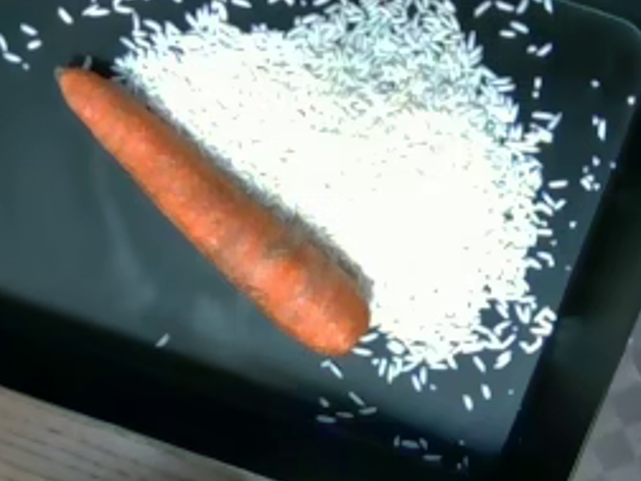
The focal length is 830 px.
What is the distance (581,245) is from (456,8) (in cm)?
9.1

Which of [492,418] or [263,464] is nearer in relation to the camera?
[263,464]

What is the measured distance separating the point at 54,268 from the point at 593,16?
0.672 feet

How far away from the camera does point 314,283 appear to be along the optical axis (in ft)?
0.874

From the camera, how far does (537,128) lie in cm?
28.3

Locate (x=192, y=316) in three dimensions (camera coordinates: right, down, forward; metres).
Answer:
(-0.047, 0.027, 0.295)

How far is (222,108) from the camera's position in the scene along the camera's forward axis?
28.2cm

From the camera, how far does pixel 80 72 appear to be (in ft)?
0.892

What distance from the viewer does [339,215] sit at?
286mm

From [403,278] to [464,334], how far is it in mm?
29

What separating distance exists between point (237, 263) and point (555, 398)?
0.390ft

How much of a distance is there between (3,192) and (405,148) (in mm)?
143

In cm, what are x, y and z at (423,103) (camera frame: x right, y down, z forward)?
(3.4, -4.6, 28.2)

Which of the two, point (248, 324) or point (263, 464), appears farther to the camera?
point (248, 324)

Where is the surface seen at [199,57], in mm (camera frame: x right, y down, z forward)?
(-42, -63, 281)

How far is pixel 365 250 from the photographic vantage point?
287 millimetres

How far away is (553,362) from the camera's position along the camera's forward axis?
29.4 cm

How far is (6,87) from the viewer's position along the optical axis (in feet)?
0.937

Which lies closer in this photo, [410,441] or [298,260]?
[298,260]

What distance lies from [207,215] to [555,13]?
0.436 ft

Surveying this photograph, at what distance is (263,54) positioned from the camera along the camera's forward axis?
0.921ft
